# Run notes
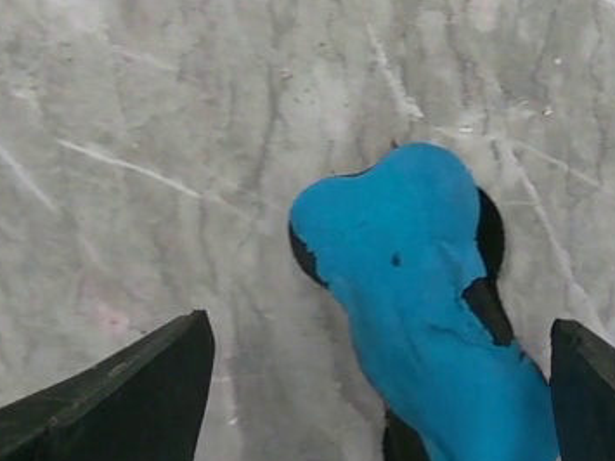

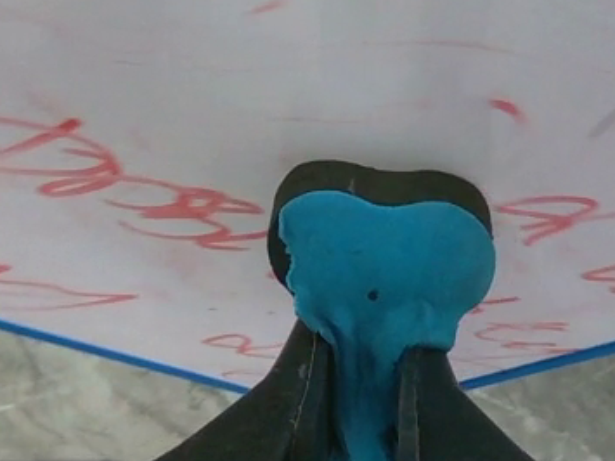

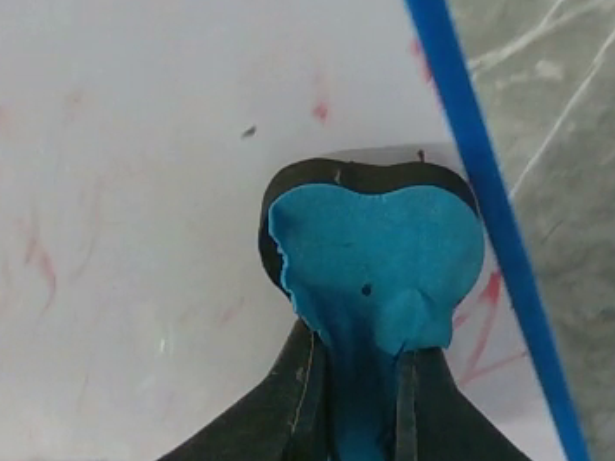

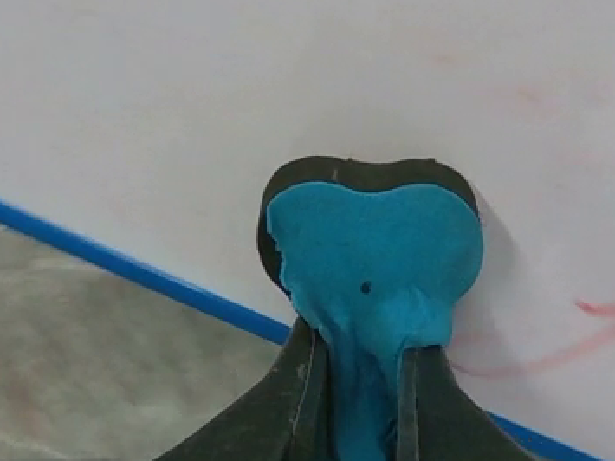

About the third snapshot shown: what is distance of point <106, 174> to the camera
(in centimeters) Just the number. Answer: 13.5
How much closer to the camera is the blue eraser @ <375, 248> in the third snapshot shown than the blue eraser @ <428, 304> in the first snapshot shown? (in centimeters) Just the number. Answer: 2.4
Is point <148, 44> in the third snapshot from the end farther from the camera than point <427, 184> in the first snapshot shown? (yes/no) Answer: no
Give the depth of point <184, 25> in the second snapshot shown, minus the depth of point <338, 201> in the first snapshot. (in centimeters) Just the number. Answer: -3.2
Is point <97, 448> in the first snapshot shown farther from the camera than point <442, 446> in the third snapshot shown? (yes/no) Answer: yes
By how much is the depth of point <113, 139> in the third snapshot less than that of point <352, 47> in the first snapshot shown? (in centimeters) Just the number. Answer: 2.6
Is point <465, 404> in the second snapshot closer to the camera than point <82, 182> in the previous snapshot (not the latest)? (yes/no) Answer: yes
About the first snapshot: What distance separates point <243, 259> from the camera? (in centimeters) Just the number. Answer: 16.9
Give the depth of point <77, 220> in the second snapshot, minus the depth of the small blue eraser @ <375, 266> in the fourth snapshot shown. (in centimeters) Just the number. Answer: 4.6
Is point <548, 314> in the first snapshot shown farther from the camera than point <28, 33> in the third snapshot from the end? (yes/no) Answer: yes
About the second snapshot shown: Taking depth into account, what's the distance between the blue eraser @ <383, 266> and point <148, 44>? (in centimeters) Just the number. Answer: 5.1
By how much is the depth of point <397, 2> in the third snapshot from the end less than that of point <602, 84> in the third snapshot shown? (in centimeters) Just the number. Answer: 10.6
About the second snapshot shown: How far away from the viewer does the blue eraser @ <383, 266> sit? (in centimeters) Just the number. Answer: 12.8
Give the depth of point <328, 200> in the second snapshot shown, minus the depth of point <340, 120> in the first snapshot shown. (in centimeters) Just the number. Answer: -3.1
